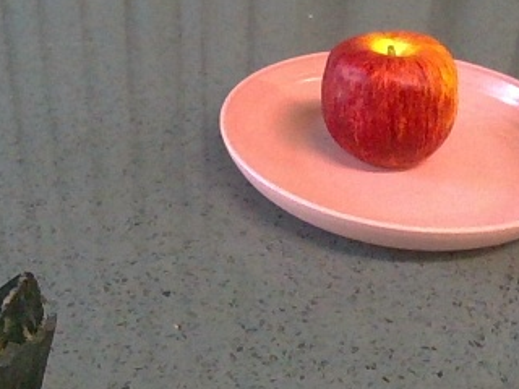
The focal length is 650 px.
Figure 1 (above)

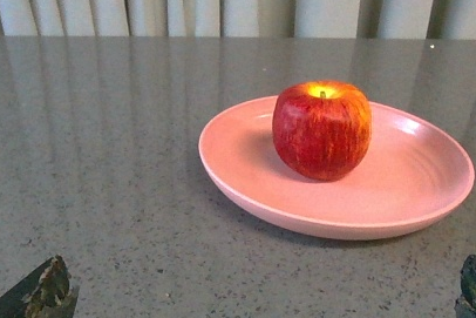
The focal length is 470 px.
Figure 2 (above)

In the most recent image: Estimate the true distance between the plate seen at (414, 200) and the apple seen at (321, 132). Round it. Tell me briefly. Close to 8 cm.
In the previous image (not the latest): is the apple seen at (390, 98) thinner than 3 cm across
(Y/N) N
